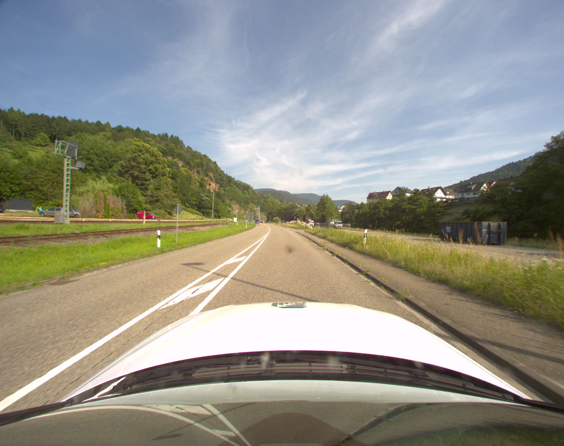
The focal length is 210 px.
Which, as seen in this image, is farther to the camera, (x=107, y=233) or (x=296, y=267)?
(x=107, y=233)

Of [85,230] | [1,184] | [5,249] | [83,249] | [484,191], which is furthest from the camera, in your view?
[484,191]

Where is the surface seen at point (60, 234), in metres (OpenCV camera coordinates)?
(-13.69, 0.75, 12.80)

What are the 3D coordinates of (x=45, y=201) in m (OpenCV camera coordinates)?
(-46.62, -3.80, 40.96)

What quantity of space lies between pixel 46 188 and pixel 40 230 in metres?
40.7

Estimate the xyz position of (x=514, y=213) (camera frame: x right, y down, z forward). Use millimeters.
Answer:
(71260, -2637, 65830)

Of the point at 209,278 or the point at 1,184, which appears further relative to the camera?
the point at 1,184

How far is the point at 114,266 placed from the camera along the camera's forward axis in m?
7.62

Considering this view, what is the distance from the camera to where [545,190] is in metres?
53.6

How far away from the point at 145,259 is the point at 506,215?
89.3 meters

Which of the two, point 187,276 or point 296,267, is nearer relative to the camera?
point 187,276

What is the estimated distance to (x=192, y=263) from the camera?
8.04 meters

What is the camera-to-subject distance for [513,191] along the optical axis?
234 feet

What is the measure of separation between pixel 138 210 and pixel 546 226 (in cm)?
9586

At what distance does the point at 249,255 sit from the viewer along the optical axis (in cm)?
1019

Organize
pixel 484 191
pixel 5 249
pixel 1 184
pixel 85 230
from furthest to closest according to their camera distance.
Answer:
pixel 484 191
pixel 1 184
pixel 85 230
pixel 5 249

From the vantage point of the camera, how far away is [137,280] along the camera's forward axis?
5840 mm

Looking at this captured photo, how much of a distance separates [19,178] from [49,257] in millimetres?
46000

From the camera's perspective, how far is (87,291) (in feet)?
16.0

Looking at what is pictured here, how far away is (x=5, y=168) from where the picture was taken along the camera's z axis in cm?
3561

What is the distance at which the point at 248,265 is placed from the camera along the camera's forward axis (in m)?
7.78

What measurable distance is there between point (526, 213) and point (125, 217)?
9743 centimetres

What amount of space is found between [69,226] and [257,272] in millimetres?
17092
